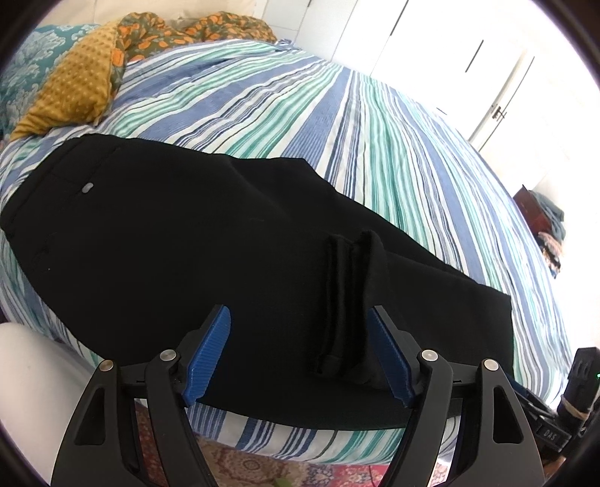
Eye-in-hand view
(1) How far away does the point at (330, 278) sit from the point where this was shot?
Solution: 7.1 in.
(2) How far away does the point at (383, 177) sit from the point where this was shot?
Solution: 14.1 in.
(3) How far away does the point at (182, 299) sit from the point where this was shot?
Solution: 5.2 in.
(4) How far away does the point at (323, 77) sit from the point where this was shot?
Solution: 28.5 in.
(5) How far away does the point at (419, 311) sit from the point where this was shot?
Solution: 7.4 in.
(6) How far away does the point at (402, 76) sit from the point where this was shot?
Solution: 61.1 in.
